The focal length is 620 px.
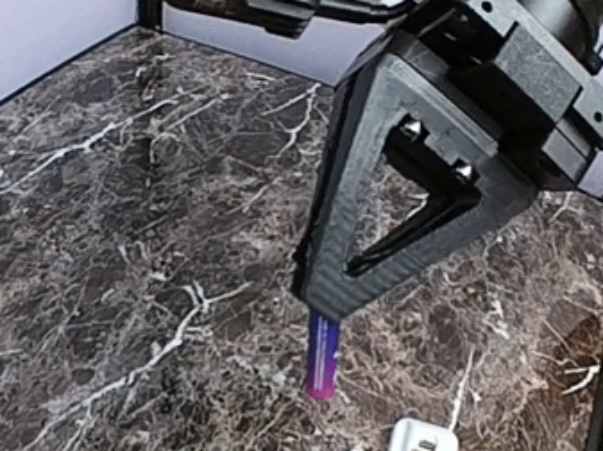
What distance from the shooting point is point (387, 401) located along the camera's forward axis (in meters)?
0.45

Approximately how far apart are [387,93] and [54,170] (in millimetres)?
497

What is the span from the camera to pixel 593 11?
19.1 cm

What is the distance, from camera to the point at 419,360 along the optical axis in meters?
0.48

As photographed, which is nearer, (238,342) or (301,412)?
(301,412)

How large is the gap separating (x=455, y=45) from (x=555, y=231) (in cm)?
51.6

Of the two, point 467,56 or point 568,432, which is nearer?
point 467,56

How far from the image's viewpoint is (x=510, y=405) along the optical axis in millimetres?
459

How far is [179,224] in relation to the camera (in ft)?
1.82

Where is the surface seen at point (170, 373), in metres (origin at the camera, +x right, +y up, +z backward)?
(-0.096, -0.108, -0.435)

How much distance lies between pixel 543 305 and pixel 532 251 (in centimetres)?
7.3

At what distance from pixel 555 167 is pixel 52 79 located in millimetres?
697

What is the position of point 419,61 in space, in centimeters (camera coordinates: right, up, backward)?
(3.5, 4.9, -17.7)

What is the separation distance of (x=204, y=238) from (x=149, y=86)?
27.8 centimetres

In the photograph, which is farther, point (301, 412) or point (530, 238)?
point (530, 238)

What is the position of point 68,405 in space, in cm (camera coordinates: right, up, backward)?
(-16.5, -12.7, -40.1)

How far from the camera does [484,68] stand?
0.535 ft

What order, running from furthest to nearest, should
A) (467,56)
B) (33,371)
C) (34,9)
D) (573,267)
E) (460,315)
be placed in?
(34,9)
(573,267)
(460,315)
(33,371)
(467,56)

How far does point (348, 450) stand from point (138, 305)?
7.94 inches

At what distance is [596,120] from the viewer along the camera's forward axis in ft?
0.54

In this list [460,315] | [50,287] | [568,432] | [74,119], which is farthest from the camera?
[74,119]

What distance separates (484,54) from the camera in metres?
0.17

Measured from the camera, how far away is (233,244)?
0.55 metres
